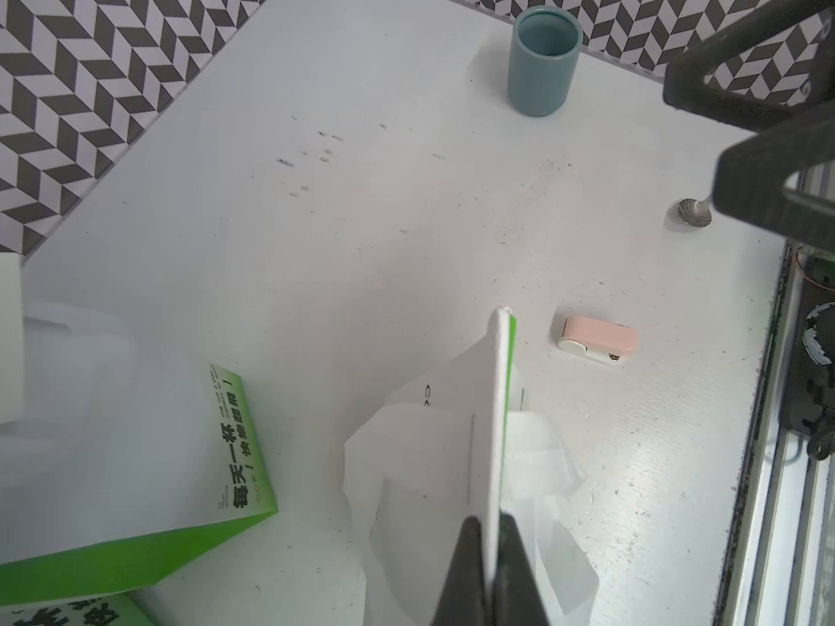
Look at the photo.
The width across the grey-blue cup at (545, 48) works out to 7.1 centimeters.
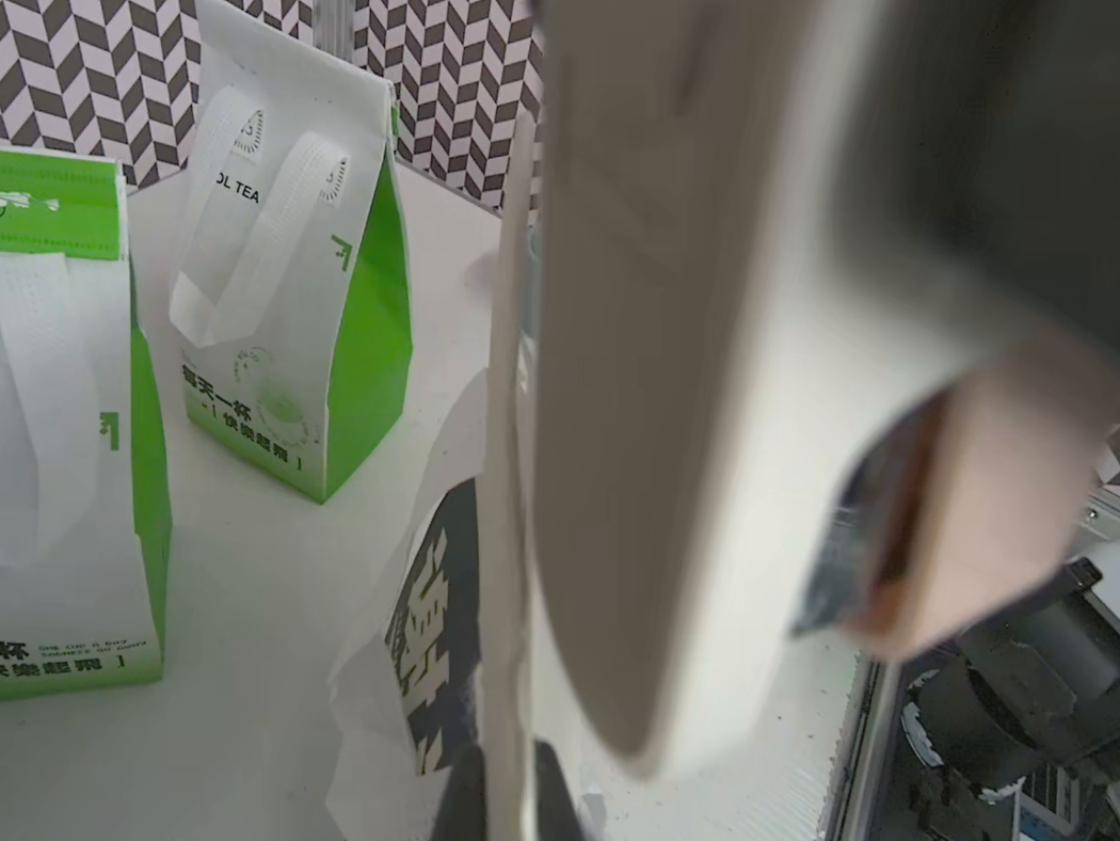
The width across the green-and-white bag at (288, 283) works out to 12.3 centimeters.
